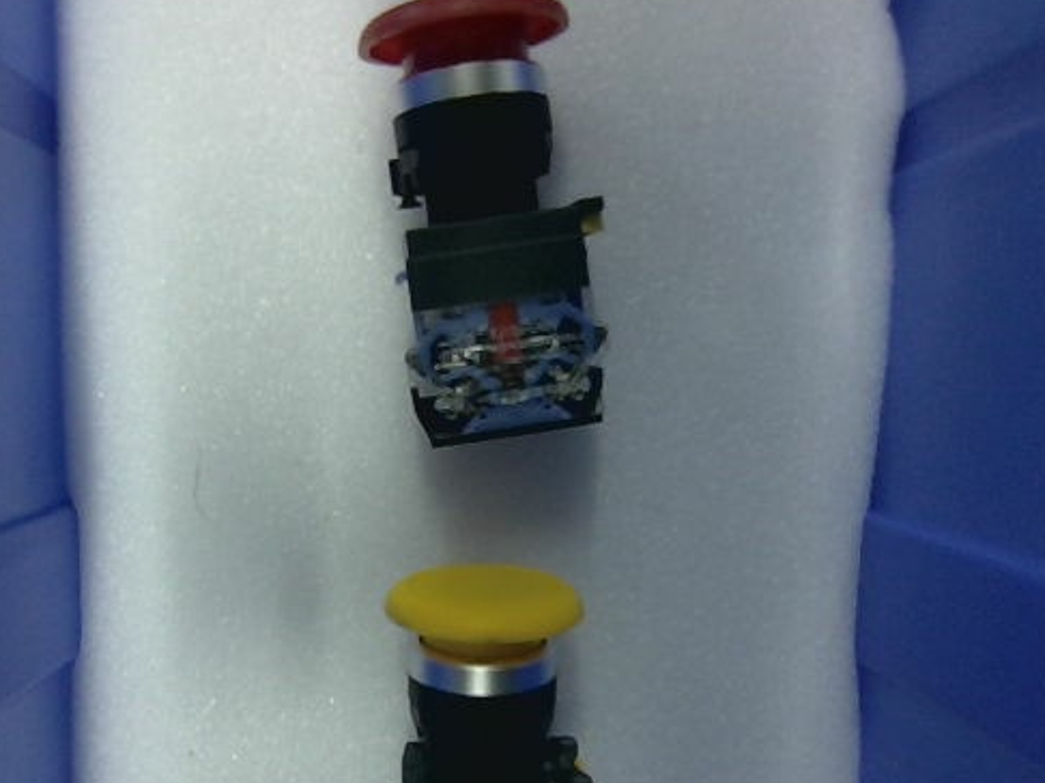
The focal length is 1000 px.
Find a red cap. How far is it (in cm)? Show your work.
Location: (467, 24)
Edge pixels: (360, 42), (567, 14)
Size in pixels = sqrt((567 - 360)^2 + (42 - 14)^2) = 209 px
Actual size: about 3.6 cm
Depth = focal length * actual size / size in pixels = 1000 * 3.6 / 209 = 17.2 cm
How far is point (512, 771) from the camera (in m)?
0.193
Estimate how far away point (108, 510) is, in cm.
21.1
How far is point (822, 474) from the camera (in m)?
0.212
